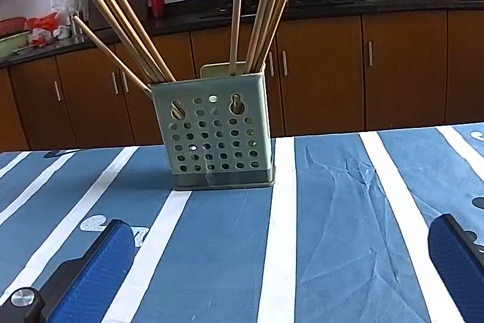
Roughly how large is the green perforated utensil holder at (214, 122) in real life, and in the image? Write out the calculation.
True size ≈ 15.3 cm
Edge pixels: (205, 65), (218, 188)
Size in pixels = √((218 − 205)² + (188 − 65)²) = 124 px
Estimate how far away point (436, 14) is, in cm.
143.7
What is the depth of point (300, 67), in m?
1.539
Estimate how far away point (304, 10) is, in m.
1.452
